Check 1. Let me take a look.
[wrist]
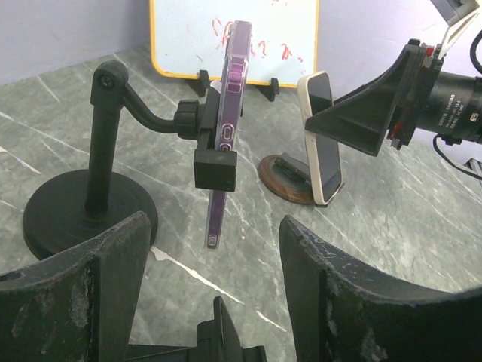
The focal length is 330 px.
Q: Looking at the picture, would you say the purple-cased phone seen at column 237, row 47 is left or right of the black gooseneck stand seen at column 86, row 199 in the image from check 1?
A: Right.
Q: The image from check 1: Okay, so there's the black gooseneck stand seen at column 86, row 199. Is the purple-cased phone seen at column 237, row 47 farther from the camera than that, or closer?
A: Closer.
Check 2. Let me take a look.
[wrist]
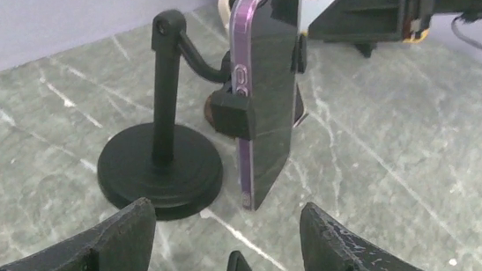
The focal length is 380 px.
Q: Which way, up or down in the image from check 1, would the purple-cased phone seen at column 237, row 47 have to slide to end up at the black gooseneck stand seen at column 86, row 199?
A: Down.
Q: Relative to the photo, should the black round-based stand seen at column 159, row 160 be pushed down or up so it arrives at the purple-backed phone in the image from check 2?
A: Up.
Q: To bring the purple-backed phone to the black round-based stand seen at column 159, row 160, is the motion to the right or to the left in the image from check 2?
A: Left.
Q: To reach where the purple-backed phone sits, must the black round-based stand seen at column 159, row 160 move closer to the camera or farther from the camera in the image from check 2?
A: Closer.
